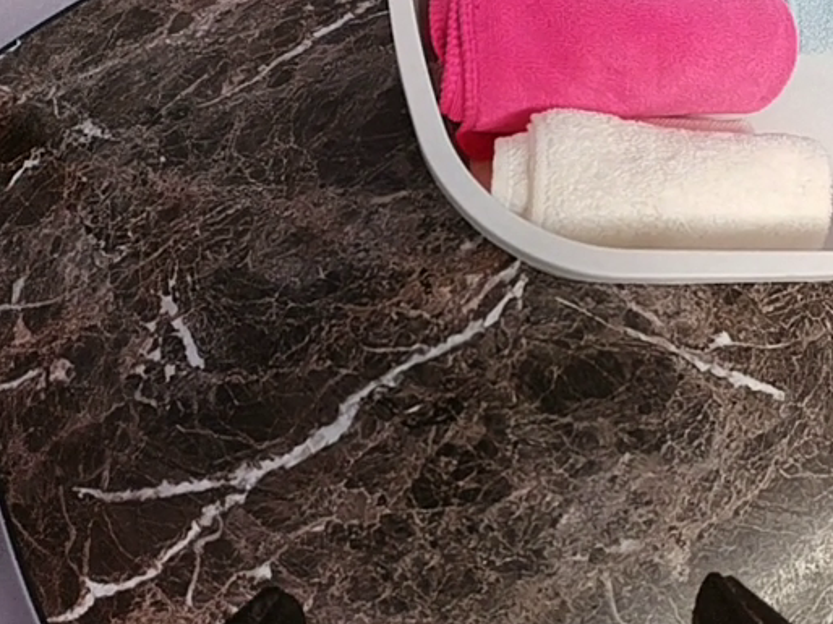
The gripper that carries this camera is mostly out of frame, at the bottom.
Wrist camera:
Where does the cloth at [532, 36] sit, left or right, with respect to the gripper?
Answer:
right
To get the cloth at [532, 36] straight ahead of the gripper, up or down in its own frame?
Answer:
up
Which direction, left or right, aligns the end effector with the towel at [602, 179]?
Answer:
right
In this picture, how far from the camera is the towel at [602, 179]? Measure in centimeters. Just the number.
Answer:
17.8
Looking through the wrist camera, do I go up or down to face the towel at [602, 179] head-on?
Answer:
up
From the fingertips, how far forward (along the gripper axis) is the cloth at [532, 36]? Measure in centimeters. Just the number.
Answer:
14.8
